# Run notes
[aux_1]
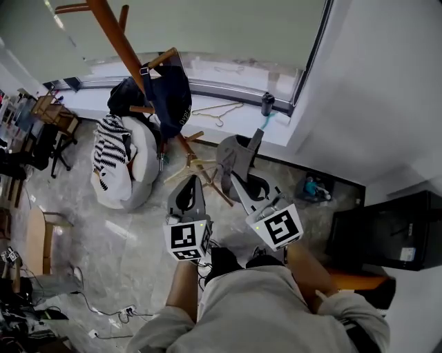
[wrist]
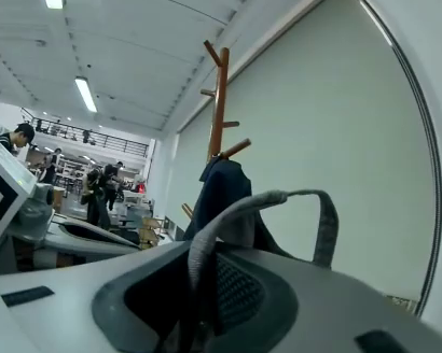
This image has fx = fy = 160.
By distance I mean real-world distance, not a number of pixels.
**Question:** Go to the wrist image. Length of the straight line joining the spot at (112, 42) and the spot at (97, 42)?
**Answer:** distance from the spot at (112, 42) to the spot at (97, 42) is roughly 0.23 meters

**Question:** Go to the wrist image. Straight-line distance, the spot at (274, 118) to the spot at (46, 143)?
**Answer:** The real-world distance between the spot at (274, 118) and the spot at (46, 143) is approximately 5.71 meters.

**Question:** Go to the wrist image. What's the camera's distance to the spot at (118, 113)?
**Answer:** The spot at (118, 113) appears at a camera distance of 3.25 meters.

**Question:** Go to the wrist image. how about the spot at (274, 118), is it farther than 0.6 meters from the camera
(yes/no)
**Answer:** Yes.

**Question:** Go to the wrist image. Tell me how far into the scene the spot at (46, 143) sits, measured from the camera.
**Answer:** The distance from the camera to the spot at (46, 143) is 3.07 meters.

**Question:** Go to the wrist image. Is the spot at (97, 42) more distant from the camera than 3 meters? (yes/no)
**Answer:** No.

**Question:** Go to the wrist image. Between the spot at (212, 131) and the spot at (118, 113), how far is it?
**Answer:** The Euclidean distance from the spot at (118, 113) to the spot at (212, 131) measures 3.96 meters.

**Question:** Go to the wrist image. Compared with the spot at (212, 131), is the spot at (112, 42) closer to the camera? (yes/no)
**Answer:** No.

